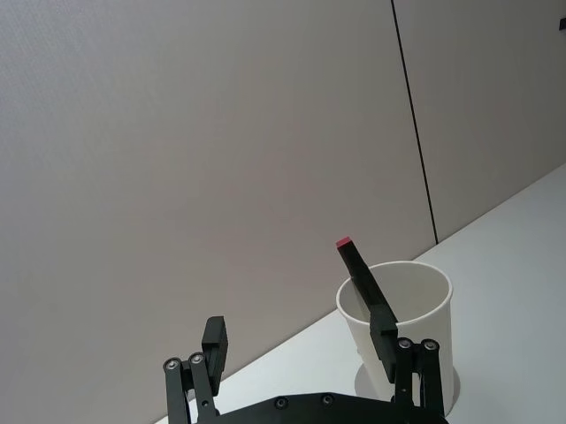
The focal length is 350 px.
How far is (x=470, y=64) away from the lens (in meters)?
0.521

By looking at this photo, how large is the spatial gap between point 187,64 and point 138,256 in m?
0.197

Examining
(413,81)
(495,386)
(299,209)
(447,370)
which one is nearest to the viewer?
(447,370)

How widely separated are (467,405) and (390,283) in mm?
116

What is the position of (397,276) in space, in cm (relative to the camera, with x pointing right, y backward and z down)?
(10.0, -30.8, 6.1)

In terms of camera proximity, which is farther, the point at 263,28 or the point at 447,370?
the point at 263,28

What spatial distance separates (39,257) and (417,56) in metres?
0.501

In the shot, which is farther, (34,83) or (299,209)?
(299,209)

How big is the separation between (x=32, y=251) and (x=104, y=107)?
0.142m

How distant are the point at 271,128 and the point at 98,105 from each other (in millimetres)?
172

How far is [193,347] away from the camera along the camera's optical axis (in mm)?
382

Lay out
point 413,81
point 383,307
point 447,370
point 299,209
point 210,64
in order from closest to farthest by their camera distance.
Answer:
point 383,307
point 447,370
point 210,64
point 299,209
point 413,81

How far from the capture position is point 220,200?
0.376 meters

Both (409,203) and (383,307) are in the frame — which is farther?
(409,203)

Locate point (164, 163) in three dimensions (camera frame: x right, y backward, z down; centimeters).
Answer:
(-11.8, -34.4, -4.3)

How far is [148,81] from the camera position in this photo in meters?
0.327

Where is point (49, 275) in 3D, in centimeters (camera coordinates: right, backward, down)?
(-21.0, -30.9, 6.1)

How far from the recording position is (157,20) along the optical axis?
1.061 feet

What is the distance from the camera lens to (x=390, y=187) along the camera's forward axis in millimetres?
486

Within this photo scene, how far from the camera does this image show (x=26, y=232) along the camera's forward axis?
29.7 cm

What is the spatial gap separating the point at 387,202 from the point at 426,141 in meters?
0.110

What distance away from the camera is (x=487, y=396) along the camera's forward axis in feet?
0.958

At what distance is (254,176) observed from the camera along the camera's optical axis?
1.280ft
